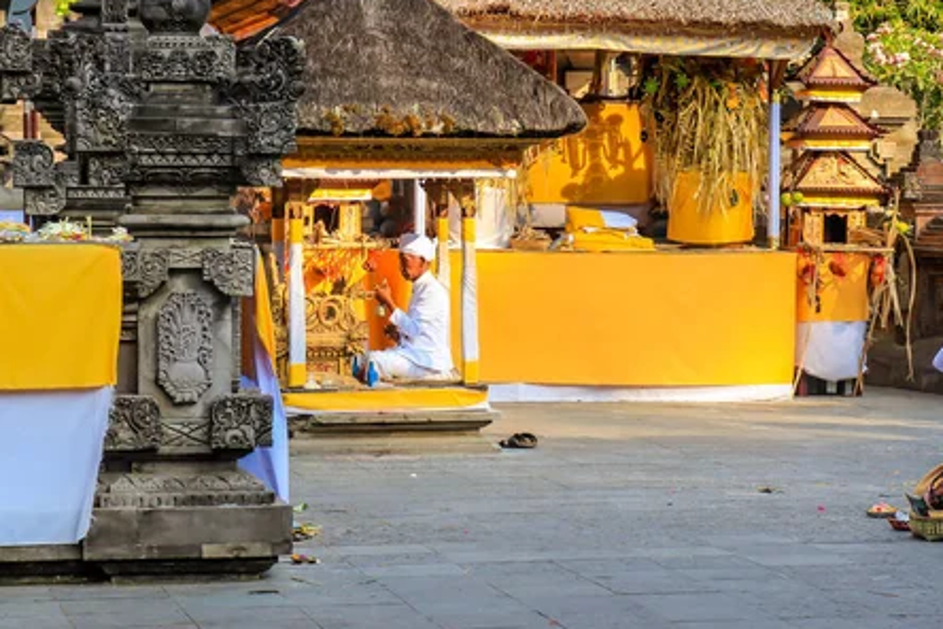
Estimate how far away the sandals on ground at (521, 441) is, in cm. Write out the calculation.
Edges: (499, 441), (538, 441)
True span ≈ 26.6 cm
Span in pixels = 538 - 499 = 39 px
Focal length ≈ 2580 px
Depth = focal length · true span / span in pixels = 2580 · 26.6 / 39 = 1759.7 cm
